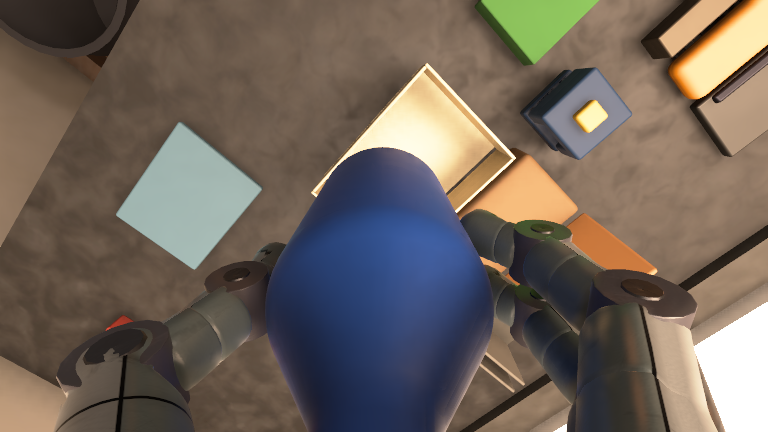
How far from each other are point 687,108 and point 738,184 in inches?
4.81

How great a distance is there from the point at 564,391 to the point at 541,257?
0.112 feet

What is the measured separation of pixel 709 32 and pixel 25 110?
135.7cm

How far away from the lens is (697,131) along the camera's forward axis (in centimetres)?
37.6

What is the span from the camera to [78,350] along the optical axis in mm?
73

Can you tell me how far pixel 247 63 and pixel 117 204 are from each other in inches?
9.70

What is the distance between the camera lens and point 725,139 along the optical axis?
36.6 centimetres

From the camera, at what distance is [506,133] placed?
380 mm

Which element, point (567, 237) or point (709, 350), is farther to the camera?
point (709, 350)

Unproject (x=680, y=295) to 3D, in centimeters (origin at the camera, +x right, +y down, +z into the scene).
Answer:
(5.9, 1.6, 6.7)

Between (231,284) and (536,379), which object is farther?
(536,379)

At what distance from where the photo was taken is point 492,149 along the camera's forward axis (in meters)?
0.387

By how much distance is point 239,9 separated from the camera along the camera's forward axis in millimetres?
340

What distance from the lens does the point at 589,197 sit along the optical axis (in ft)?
1.331

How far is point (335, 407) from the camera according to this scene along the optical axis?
0.062 m

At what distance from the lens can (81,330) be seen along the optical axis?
0.492 meters

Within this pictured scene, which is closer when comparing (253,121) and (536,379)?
(253,121)

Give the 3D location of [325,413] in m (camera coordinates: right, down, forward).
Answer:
(-0.011, 0.037, 0.062)

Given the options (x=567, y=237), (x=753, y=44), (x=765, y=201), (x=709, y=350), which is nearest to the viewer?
(x=567, y=237)

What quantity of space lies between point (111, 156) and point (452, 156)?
1.314 ft

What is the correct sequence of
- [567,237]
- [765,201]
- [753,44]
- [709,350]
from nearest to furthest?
[567,237] < [753,44] < [765,201] < [709,350]

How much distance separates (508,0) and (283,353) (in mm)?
354

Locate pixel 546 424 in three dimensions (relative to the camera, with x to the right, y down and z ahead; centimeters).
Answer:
(25.0, 32.1, 51.7)
